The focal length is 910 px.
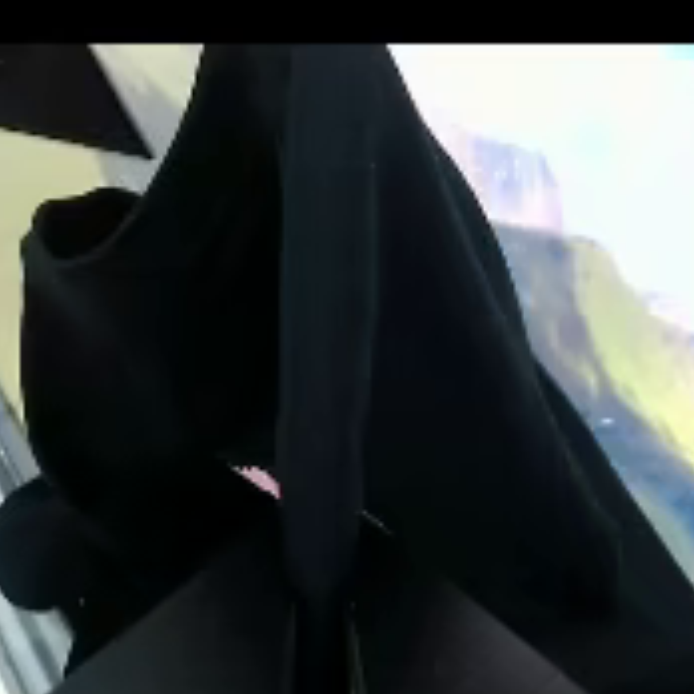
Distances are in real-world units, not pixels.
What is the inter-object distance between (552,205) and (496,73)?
0.463 ft

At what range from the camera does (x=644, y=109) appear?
621 millimetres

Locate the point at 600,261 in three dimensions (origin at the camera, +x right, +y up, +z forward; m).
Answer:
(0.150, 0.050, 0.556)

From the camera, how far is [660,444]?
478 millimetres

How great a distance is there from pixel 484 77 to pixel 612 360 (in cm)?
26.7

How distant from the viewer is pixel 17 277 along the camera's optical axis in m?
0.676

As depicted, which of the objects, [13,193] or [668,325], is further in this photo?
[13,193]

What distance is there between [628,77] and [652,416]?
26.8 centimetres

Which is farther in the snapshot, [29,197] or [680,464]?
[29,197]

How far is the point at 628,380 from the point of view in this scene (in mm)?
504

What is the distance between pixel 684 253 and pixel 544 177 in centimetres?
10.8

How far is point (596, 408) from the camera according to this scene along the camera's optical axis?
49.9 centimetres

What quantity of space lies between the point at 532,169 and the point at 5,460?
389 mm

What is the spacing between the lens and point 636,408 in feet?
1.617

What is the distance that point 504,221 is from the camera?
59.7 cm

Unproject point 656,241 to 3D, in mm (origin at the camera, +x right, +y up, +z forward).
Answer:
(181, 61, 553)

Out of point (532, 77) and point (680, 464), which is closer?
point (680, 464)

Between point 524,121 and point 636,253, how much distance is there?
14.3cm

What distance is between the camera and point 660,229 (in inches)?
21.96

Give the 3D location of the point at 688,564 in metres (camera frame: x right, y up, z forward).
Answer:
(0.163, -0.104, 0.437)

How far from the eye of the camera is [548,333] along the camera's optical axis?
1.760ft
